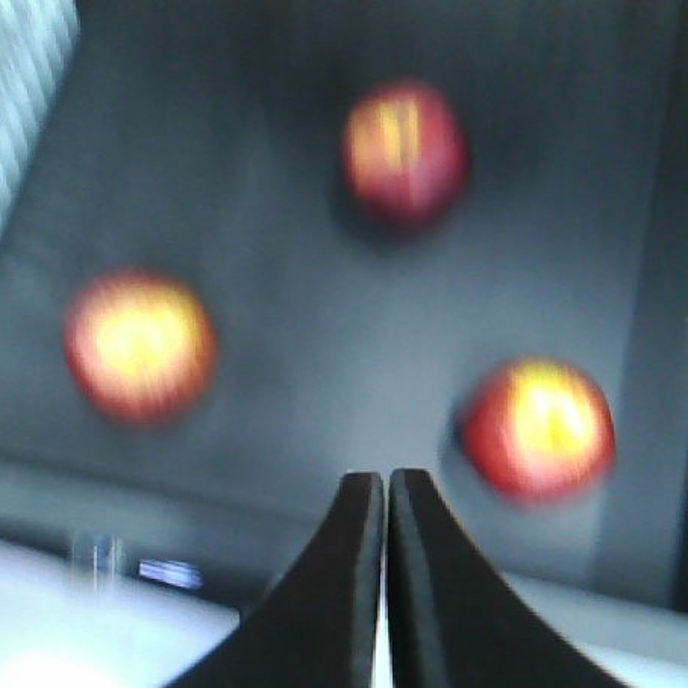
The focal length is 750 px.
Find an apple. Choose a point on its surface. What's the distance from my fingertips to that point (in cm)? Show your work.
Where the fingertips would meet: pixel (385, 526), depth: about 12.0 cm
Apple: pixel (538, 425), depth: about 36.6 cm
Ahead = object depth - fingertip depth = 36.6 - 12.0 = 24.6 cm
Right of the fingertips: about 7.5 cm
Down from the fingertips: about 1.2 cm
Total distance = sqrt(ahead^2 + right^2 + down^2) = sqrt(24.6^2 + 7.5^2 + 1.2^2) = 25.7 cm
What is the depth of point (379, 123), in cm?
39.9
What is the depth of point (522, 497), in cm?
37.2
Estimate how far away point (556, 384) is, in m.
0.377
